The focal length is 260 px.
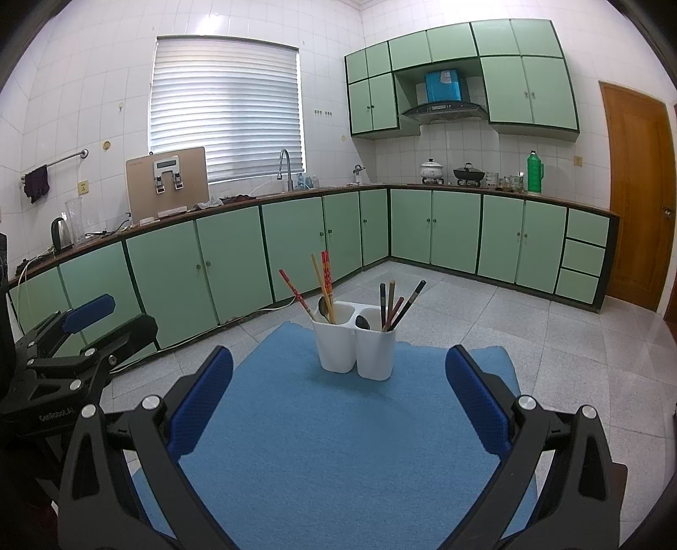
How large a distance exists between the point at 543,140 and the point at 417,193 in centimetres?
141.2

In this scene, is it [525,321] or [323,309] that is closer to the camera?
[323,309]

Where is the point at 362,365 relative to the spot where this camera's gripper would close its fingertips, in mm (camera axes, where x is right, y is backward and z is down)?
(41, -332, 128)

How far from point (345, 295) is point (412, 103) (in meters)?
2.176

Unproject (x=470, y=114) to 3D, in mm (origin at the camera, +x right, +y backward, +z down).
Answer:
(1218, -1854, -1507)

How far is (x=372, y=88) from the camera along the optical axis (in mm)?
2237

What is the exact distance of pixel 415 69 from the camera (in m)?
1.863

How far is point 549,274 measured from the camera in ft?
5.063

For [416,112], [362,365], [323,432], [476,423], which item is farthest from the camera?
[416,112]

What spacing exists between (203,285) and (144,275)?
0.384 metres

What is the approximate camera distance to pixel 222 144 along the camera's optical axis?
1.779 meters

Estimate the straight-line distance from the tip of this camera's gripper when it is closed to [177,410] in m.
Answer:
0.084

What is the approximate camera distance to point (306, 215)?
182.6 cm

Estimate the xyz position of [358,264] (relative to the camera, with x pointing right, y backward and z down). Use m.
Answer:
(0.174, -2.360, -0.110)

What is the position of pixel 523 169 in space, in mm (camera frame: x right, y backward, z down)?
(1724, -1837, -1001)

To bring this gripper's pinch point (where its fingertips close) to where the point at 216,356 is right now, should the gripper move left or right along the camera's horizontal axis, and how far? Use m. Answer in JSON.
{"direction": "left", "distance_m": 0.052}

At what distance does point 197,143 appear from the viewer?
1.635 meters

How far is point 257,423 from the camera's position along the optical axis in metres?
0.371

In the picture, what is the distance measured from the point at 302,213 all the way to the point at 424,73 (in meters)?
1.953

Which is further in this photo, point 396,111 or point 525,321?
point 396,111

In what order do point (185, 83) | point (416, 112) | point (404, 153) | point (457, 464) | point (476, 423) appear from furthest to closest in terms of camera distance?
point (404, 153) → point (416, 112) → point (185, 83) → point (457, 464) → point (476, 423)

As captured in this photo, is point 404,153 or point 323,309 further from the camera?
point 404,153

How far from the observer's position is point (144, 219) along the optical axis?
1.151 m

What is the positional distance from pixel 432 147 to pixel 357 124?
86.2 centimetres

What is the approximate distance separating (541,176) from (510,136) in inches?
27.69

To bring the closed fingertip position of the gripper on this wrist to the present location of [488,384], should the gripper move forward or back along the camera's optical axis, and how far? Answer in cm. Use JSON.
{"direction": "back", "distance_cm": 5.2}

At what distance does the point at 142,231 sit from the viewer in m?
1.092
